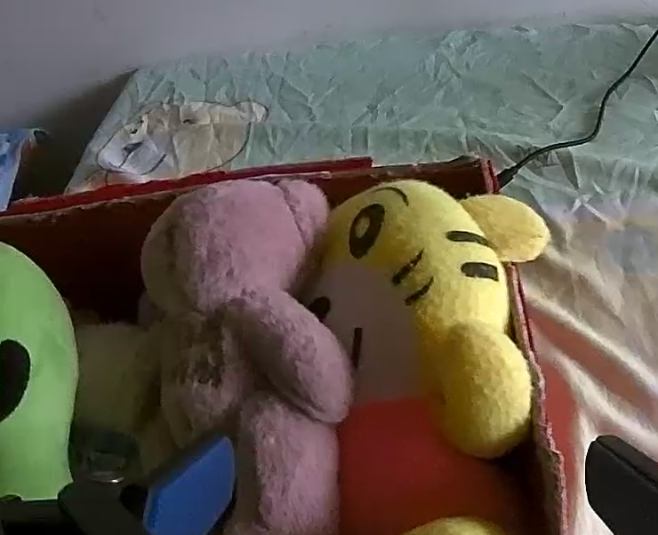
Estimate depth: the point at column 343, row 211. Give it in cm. Somewhere near 24.5 centimetres.
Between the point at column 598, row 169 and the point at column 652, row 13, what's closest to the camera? The point at column 598, row 169.
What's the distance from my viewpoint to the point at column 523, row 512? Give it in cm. Somewhere near 18.3 centimetres.
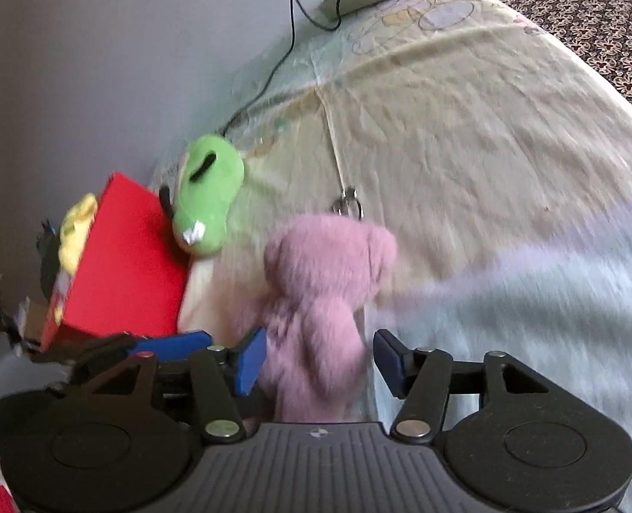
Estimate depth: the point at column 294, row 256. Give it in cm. Somewhere near 13.5 centimetres.
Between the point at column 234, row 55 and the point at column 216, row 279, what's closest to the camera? The point at column 216, row 279.
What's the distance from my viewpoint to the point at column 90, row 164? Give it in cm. Somewhere near 73.8 centimetres.
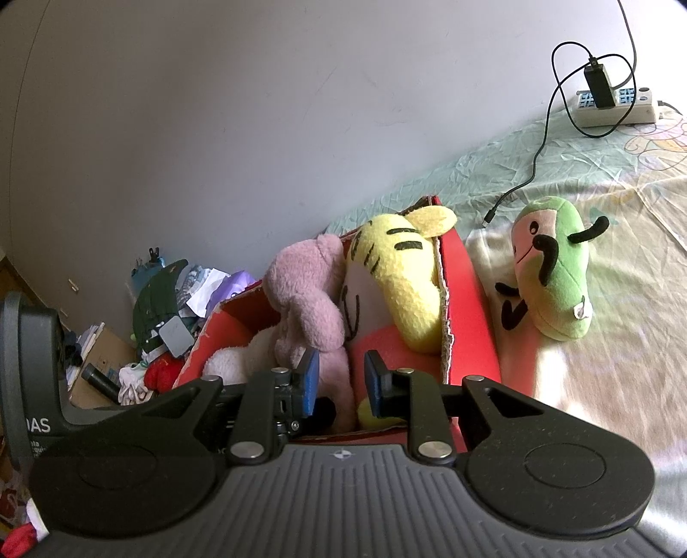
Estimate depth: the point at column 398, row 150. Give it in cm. Somewhere near 59.7 centimetres.
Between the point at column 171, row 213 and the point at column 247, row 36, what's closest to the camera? The point at column 247, row 36.
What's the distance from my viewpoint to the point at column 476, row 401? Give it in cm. Somewhere near 7.3 centimetres.
